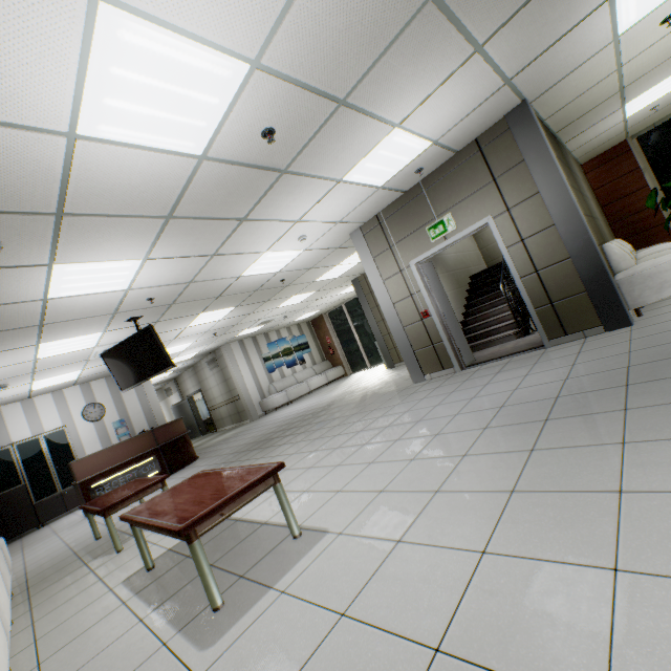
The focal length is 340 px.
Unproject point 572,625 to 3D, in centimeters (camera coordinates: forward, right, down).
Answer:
(109, 77, 94)

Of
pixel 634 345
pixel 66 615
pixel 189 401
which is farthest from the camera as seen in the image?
pixel 189 401

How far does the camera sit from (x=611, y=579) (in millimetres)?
1187

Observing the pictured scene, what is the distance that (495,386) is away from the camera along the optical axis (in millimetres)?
4148

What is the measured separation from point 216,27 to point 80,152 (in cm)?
139

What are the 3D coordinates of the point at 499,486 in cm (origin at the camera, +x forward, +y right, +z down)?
(202, 99, 91)

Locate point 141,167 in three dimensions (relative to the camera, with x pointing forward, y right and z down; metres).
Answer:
(2.95, -1.71, -1.48)

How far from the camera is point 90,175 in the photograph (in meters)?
2.81

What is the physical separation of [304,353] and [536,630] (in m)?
15.3

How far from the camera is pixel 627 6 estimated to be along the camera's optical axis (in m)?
3.51

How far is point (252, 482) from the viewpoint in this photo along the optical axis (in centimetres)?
227

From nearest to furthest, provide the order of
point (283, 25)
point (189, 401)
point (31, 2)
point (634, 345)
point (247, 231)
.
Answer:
point (31, 2) < point (283, 25) < point (634, 345) < point (247, 231) < point (189, 401)

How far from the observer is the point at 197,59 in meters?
2.25

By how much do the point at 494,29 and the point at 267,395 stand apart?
13.1 metres

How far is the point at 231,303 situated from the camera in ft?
27.1

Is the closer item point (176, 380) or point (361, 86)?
point (361, 86)

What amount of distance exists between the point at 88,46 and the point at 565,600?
3517 mm

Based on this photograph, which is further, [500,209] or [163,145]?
[500,209]

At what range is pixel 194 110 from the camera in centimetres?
262

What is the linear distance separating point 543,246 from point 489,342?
2.86 metres

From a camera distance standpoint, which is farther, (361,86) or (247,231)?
(247,231)

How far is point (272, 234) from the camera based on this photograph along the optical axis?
5359 millimetres

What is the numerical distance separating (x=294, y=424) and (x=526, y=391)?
221 inches
